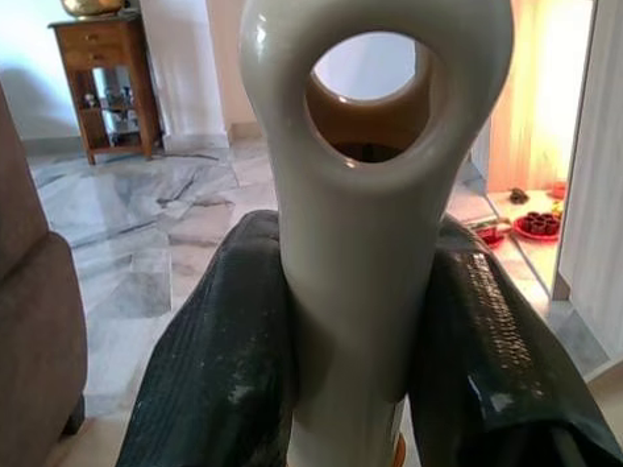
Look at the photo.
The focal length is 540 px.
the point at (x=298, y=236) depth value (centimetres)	6.6
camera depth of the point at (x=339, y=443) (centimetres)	8.9
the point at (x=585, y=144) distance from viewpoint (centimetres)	117.7
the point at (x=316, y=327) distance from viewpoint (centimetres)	7.2
